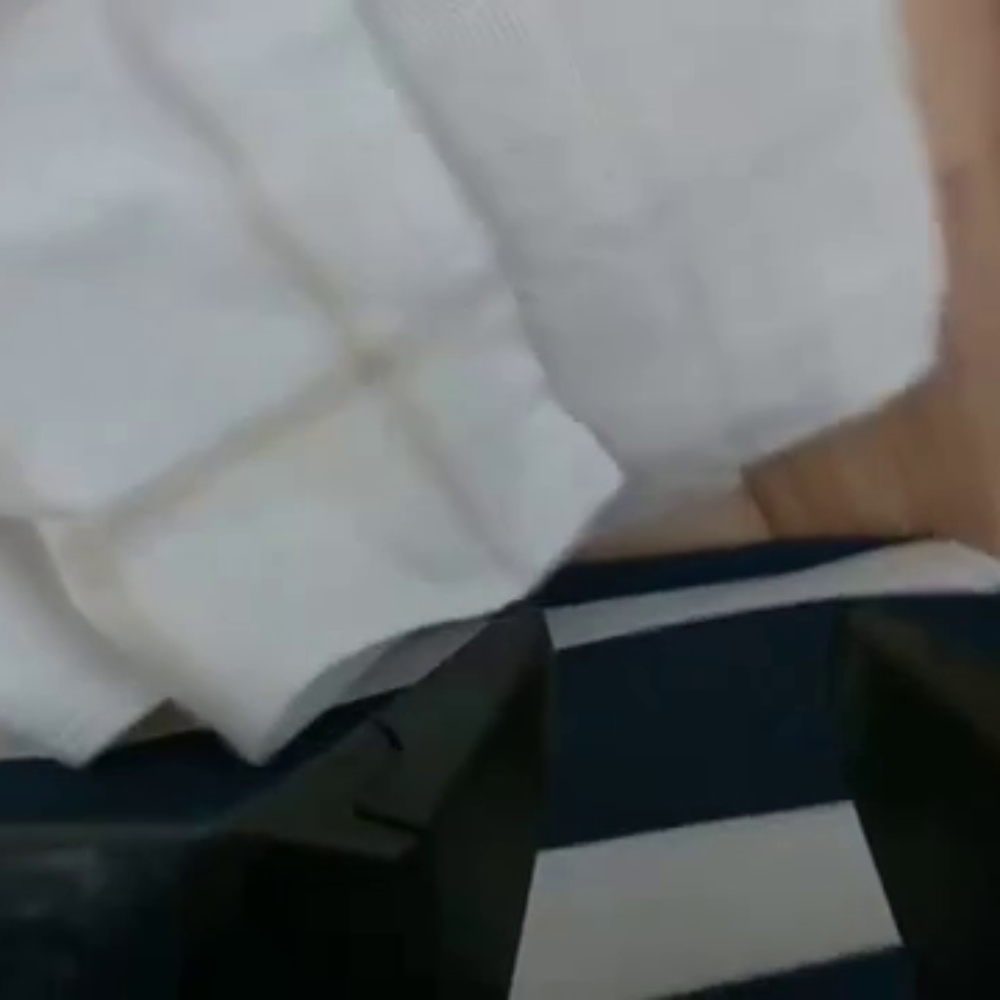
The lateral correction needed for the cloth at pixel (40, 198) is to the left.
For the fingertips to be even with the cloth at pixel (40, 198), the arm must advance 0.066 meters.
